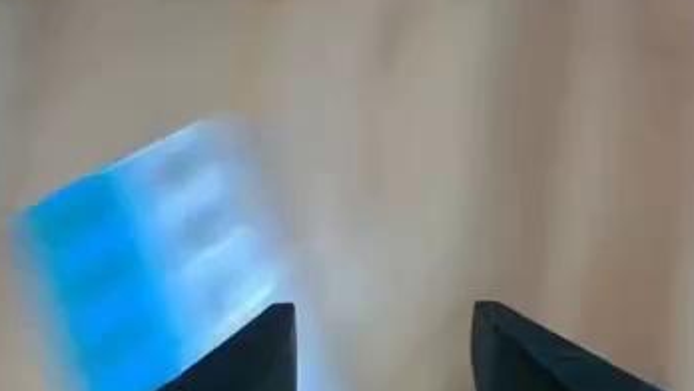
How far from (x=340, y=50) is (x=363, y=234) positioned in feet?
0.26

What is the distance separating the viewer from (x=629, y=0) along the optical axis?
0.26 metres

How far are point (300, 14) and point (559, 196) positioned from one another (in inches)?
5.25

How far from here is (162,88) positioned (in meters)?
0.29

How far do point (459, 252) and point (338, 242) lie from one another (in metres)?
0.05

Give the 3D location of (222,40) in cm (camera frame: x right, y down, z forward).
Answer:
(-5.6, -6.9, 28.9)

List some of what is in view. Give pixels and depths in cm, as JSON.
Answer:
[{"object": "light blue pill organizer strip", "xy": [136, 286], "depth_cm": 24.3}]

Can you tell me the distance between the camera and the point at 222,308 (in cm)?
23.6

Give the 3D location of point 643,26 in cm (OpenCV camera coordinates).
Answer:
(11.6, -6.6, 25.7)

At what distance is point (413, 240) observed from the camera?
26.0 centimetres

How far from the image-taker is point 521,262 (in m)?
0.25

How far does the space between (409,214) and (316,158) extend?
4.6 cm

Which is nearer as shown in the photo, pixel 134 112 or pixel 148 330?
pixel 148 330

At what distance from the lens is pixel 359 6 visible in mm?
280

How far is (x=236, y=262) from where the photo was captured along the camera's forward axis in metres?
0.24

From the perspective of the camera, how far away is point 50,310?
0.812ft

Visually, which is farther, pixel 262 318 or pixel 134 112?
pixel 134 112

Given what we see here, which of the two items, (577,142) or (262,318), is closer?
(262,318)
